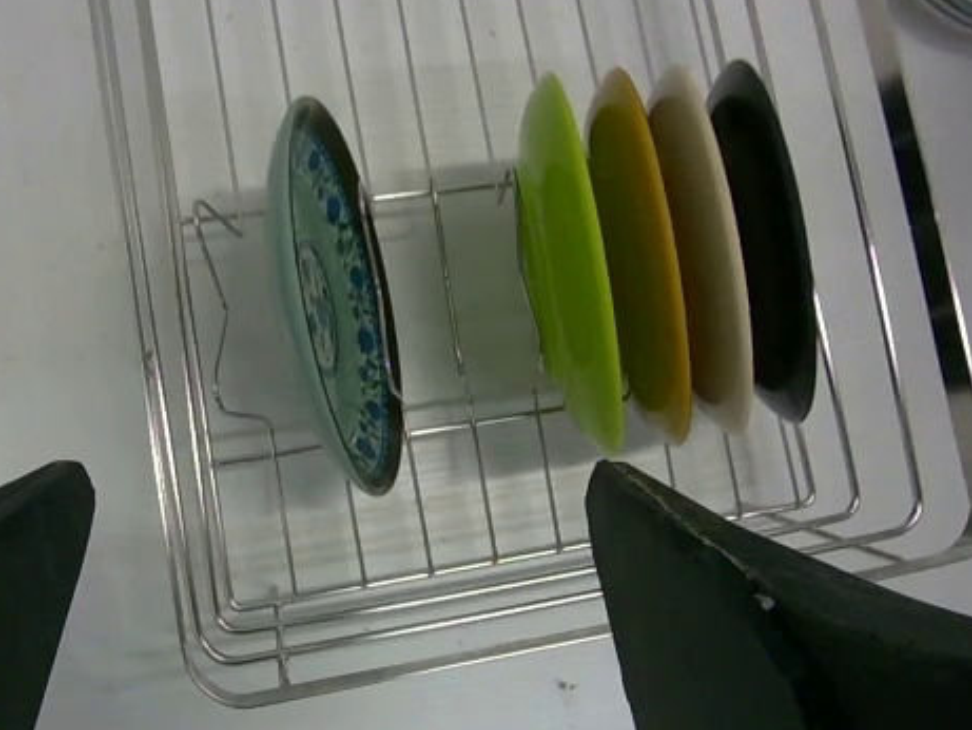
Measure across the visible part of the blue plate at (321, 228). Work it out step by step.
Real size ≈ 13.8 cm
Opposite edges: (295, 101), (373, 494)
Apparent size = sqrt((373 - 295)^2 + (494 - 101)^2) = 401 px
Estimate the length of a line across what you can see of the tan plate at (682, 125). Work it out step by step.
Real size ≈ 13.6 cm
Opposite edges: (675, 66), (736, 430)
Apparent size = sqrt((736 - 675)^2 + (430 - 66)^2) = 369 px
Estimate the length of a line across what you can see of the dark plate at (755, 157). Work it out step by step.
Real size ≈ 13.9 cm
Opposite edges: (739, 63), (799, 421)
Apparent size = sqrt((799 - 739)^2 + (421 - 63)^2) = 363 px
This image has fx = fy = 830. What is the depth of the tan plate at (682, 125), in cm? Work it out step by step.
Distance = focal length * real size / apparent size = 830 * 13.6 / 369 = 30.6 cm
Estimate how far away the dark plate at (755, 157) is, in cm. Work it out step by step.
Distance = focal length * real size / apparent size = 830 * 13.9 / 363 = 31.8 cm
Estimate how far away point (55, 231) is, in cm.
37.7
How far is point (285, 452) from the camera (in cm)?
37.5
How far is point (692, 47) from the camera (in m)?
0.43
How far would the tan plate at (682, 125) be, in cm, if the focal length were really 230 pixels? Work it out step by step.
Distance = focal length * real size / apparent size = 230 * 13.6 / 369 = 8.5 cm
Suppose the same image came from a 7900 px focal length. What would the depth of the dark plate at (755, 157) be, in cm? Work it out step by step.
Distance = focal length * real size / apparent size = 7900 * 13.9 / 363 = 302.5 cm
